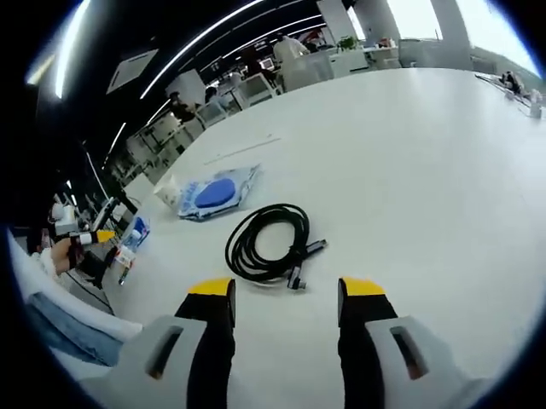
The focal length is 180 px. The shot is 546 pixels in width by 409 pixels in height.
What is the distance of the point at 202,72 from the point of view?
2.754 m

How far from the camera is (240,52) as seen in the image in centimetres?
249.1

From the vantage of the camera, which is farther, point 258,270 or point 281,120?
point 281,120

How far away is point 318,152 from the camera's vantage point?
1.066ft

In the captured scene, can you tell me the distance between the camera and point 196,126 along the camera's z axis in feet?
10.748

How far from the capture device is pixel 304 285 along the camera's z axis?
6.42 inches

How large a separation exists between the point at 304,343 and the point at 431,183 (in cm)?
23.9

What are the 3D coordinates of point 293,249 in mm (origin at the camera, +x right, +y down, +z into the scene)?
(12, 53, 184)

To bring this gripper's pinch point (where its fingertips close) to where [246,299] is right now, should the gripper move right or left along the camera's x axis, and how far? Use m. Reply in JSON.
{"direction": "left", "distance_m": 0.053}

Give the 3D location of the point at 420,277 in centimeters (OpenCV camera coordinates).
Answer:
(13.0, 7.4, 12.0)

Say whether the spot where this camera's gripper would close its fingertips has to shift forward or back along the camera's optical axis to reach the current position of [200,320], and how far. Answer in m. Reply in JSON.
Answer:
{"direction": "back", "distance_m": 0.070}

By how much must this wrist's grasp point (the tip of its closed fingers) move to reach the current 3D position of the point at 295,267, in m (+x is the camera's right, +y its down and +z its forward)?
(0.002, 0.015, 0.046)

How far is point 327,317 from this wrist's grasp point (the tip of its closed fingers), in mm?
64

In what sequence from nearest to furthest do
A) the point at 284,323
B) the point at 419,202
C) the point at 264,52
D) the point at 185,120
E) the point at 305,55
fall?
1. the point at 284,323
2. the point at 419,202
3. the point at 305,55
4. the point at 264,52
5. the point at 185,120

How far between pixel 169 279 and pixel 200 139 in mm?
928

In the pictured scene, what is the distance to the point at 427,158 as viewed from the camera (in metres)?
0.203

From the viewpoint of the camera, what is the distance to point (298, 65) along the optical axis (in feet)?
4.187

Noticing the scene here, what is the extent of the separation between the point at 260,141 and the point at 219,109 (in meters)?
2.704

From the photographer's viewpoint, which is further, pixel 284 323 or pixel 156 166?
pixel 156 166

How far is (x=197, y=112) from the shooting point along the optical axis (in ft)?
8.698

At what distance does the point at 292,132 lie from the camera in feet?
1.444

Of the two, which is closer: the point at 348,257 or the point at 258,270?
the point at 348,257

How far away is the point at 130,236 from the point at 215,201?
0.384 metres

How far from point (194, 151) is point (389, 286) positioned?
3.048ft

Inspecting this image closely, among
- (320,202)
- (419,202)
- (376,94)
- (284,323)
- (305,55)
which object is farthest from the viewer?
(305,55)

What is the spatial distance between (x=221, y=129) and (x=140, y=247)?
693 mm

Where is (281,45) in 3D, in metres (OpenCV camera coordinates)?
(-0.004, -2.246, 1.913)
